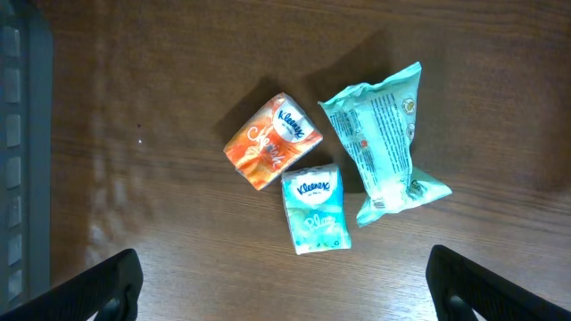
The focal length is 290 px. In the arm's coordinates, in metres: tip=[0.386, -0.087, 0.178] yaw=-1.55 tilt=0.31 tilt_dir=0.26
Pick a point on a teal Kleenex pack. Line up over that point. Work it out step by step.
Teal Kleenex pack: pixel (312, 185)
Where the gripper would land: (299, 170)
Error right in the picture ≈ 0.012 m
Error up in the picture ≈ -0.012 m
Picture right, in the arm's axes = (cos(yaw), sin(yaw)) = (cos(-1.55), sin(-1.55)) = (0.021, -1.000)
Picture up, in the arm's axes = (-sin(yaw), cos(yaw)) = (1.000, 0.021)
Move = error right · picture right + error up · picture up = 0.012 · (0.021, -1.000) + (-0.012) · (1.000, 0.021) = (-0.012, -0.012) m
Target = tip + move = (0.386, -0.087) + (-0.012, -0.012) = (0.374, -0.099) m
Distance to move = √((-0.012)² + (-0.012)²) = 0.017 m
Lined up already (within 0.02 m)? 0.017 < 0.02, so yes
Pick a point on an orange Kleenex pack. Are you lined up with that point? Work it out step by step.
Orange Kleenex pack: pixel (278, 135)
Where the gripper would land: (299, 170)
Error right in the picture ≈ -0.018 m
Error up in the picture ≈ 0.031 m
Picture right, in the arm's axes = (cos(yaw), sin(yaw)) = (cos(-1.55), sin(-1.55)) = (0.021, -1.000)
Picture up, in the arm's axes = (-sin(yaw), cos(yaw)) = (1.000, 0.021)
Move = error right · picture right + error up · picture up = -0.018 · (0.021, -1.000) + 0.031 · (1.000, 0.021) = (0.031, 0.019) m
Target = tip + move = (0.386, -0.087) + (0.031, 0.019) = (0.417, -0.068) m
Distance to move = √(0.031² + 0.019²) = 0.036 m
Lined up (within 0.02 m)? 0.036 ≥ 0.02, so no
